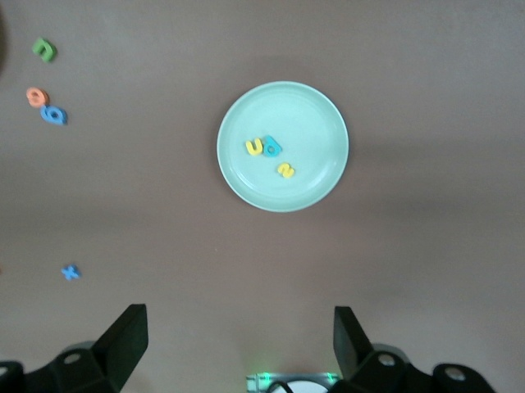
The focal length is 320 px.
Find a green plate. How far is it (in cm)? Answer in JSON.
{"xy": [321, 176], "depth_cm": 50.8}
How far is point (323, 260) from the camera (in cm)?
57.3
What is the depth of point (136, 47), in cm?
45.4
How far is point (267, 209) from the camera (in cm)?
51.3
